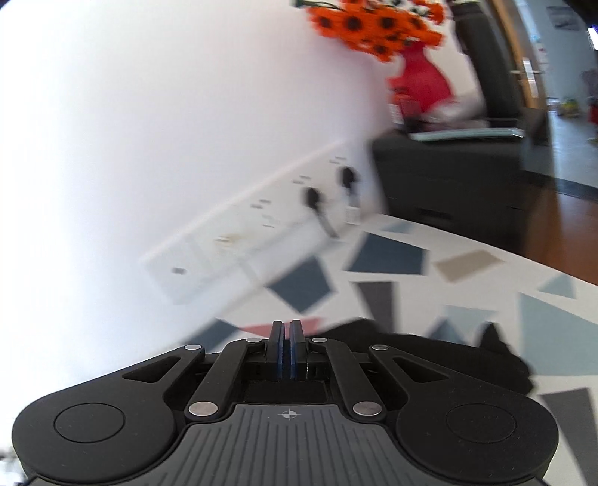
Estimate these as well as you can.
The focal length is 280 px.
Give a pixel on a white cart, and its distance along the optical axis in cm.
Not in frame.

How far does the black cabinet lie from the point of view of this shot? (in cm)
33.9cm.

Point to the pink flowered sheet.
No pink flowered sheet in this image.

